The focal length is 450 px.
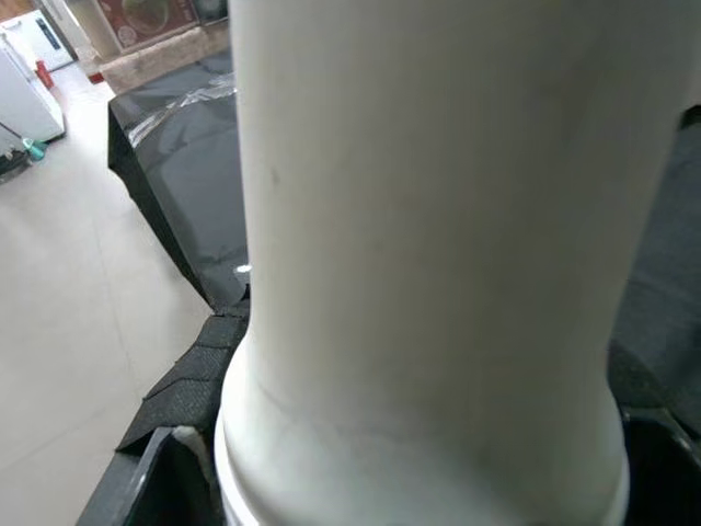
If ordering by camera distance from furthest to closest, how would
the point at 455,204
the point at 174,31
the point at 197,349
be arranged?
the point at 174,31 > the point at 197,349 > the point at 455,204

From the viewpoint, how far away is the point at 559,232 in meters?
0.050

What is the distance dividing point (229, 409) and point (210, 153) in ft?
1.199

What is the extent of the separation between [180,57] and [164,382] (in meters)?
1.058

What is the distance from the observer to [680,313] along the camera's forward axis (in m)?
0.159

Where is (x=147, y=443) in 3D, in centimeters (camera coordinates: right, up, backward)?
(-2.9, -2.5, -6.2)

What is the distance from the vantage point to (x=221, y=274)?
10.10 inches

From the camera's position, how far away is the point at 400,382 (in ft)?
0.185

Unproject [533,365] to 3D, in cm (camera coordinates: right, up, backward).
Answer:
(2.3, -1.3, -5.7)

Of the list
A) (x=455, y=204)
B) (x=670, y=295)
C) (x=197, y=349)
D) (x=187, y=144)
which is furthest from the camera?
(x=187, y=144)

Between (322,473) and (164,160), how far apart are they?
41.7 cm

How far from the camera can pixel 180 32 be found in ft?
3.147

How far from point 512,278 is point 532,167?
13 mm

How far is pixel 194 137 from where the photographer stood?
1.430 feet

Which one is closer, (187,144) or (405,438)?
(405,438)

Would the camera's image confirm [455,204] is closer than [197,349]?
Yes

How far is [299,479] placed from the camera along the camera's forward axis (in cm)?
6.0

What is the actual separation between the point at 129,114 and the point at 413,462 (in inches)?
25.10

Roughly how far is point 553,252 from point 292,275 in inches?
1.24

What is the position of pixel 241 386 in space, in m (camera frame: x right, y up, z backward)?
(-0.017, -0.018, -0.067)

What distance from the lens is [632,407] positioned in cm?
6.5

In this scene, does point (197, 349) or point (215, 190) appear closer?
point (197, 349)

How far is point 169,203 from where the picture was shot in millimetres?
351
